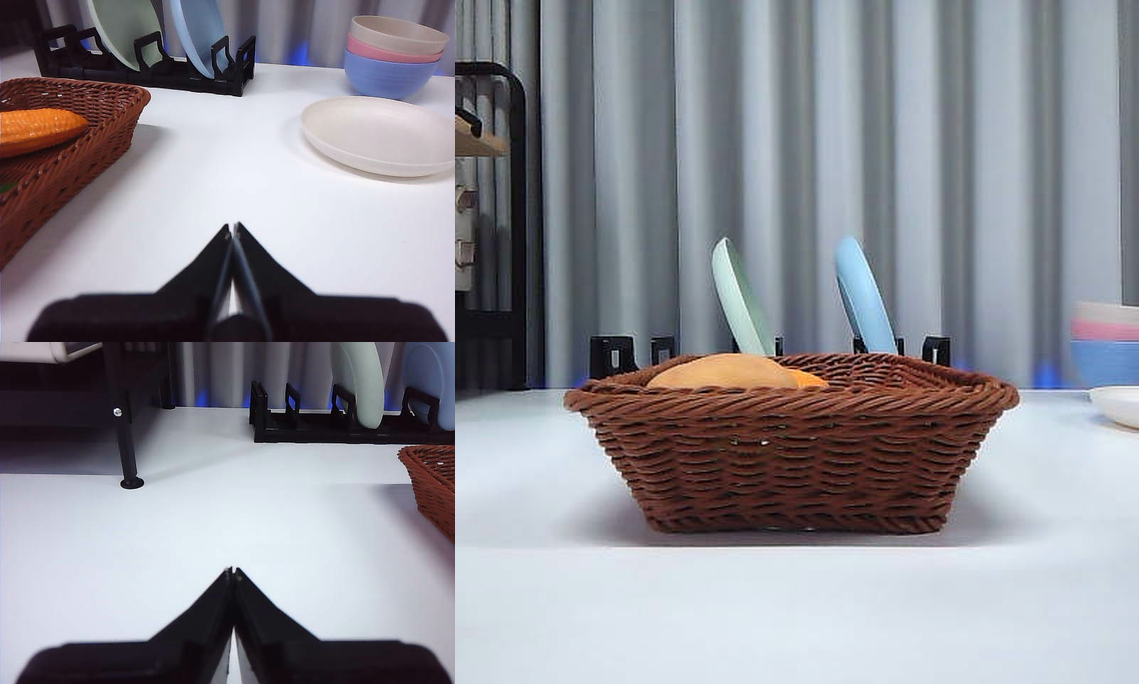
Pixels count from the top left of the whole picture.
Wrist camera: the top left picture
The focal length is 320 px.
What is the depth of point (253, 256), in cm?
9.9
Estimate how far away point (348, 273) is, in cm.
25.0
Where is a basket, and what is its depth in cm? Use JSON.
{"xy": [79, 152], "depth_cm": 27.2}
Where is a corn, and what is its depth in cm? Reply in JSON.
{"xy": [39, 128], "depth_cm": 34.1}
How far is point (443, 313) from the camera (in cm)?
22.3
